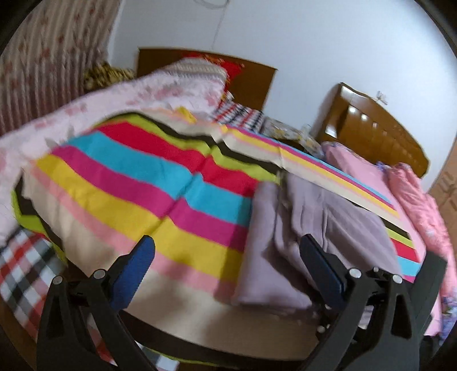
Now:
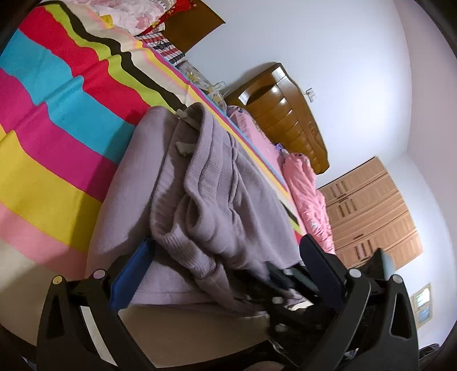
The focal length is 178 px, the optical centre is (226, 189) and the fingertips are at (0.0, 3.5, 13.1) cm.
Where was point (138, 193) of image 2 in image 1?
[264, 242]
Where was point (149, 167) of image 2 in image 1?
[268, 224]
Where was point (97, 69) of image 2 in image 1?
[207, 163]
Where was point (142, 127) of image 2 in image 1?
[257, 200]
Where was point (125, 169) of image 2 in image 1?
[253, 229]
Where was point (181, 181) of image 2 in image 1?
[290, 227]
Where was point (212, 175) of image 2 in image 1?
[309, 217]
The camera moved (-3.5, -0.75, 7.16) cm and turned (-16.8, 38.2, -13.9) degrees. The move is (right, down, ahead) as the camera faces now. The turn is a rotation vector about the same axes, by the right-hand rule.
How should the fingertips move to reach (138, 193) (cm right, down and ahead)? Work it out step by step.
In image 1: (264, 242)
Lens distortion: too large to triangulate
Depth by eye ≈ 12.2 cm
Right of the camera ≈ -6.6 cm
Down from the camera ≈ 0.3 cm
Offset = (right, down, depth) - fingertips = (-6.6, 0.3, 12.2) - (0.0, 3.5, 13.1) = (-6.6, -3.2, -0.9) cm
Between the fingers? no
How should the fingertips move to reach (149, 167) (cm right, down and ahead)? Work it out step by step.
In image 1: (268, 224)
Lens distortion: small
Without the rotation = (268, 224) rotated by (16.8, -38.2, 13.9) degrees = (140, 164)
Disparity in x = 140 - 149 = -9 px, too small to triangulate
Depth by eye ≈ 13.6 cm
Right of the camera ≈ -6.4 cm
Down from the camera ≈ -1.8 cm
Offset = (right, down, depth) - fingertips = (-6.4, -1.8, 13.6) - (0.0, 3.5, 13.1) = (-6.4, -5.3, 0.5) cm
Between the fingers? no
